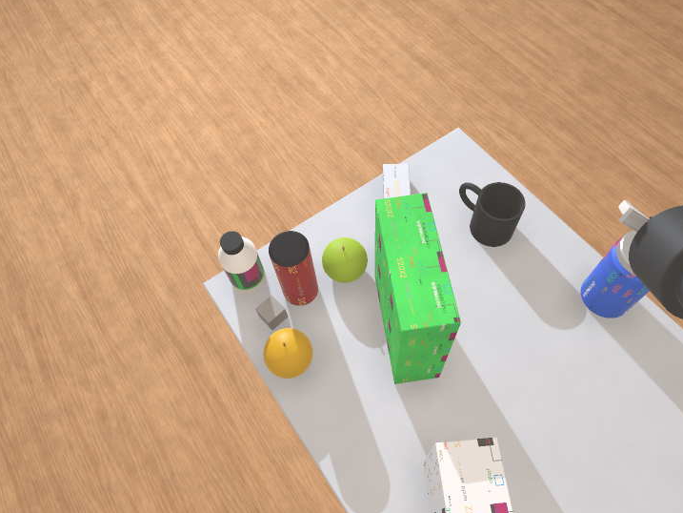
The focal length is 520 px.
Prompt: How far away from the viewer does the bottle seen at (241, 262) sit?
Response: Around 71.6 centimeters.

Prompt: How far does the point at (649, 69) sit from the mug seen at (496, 206)?
Response: Around 161.9 centimeters.

Prompt: how far the point at (616, 263) from the point at (386, 167)
Response: Around 36.7 centimeters.

Prompt: distance camera the point at (649, 69)
Response: Around 197.7 centimeters.

Prompt: camera to the point at (17, 56) distance pls
Response: Around 220.1 centimeters.

Prompt: Has the point at (616, 263) got more than 100 centimeters of space between it and the camera? Yes or no?
Response: No.

Prompt: how far between the box seen at (413, 288) and the bottle seen at (241, 262)
Response: Around 27.0 centimeters.

Prompt: Is the block seen at (271, 312) out past 180 centimeters from the camera? Yes or no?
Response: No.

